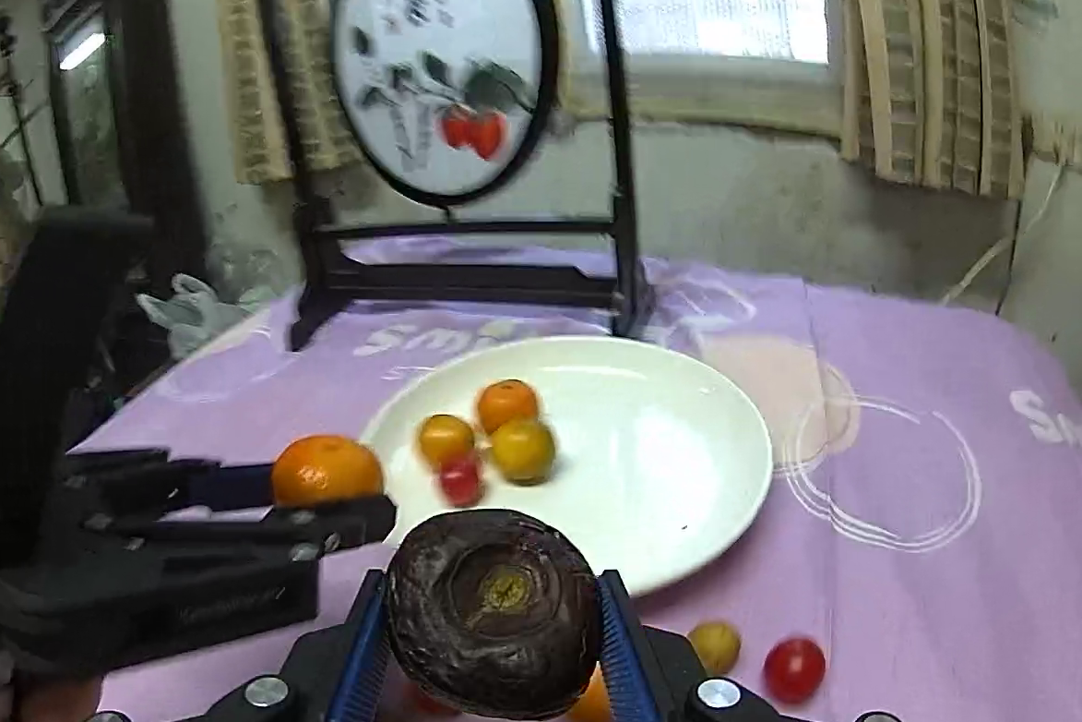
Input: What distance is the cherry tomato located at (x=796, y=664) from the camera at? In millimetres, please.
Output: 209 mm.
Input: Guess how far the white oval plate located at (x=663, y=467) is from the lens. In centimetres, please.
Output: 34.9 cm.
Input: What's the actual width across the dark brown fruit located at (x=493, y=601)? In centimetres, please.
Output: 4.1 cm.
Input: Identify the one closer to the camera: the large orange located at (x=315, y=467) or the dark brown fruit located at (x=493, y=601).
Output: The dark brown fruit.
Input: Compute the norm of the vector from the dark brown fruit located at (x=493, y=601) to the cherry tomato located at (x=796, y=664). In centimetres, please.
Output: 18.0 cm.
